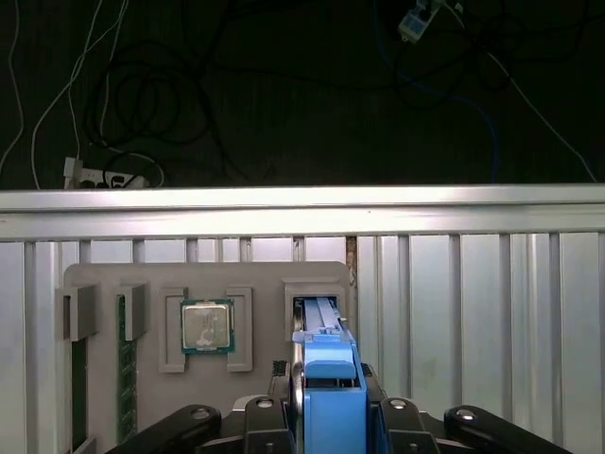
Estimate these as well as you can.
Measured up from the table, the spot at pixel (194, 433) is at 185mm.
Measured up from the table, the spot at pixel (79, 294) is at 28mm.
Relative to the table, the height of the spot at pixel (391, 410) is 175mm.
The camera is 284mm above the table.
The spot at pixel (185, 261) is 0mm above the table.
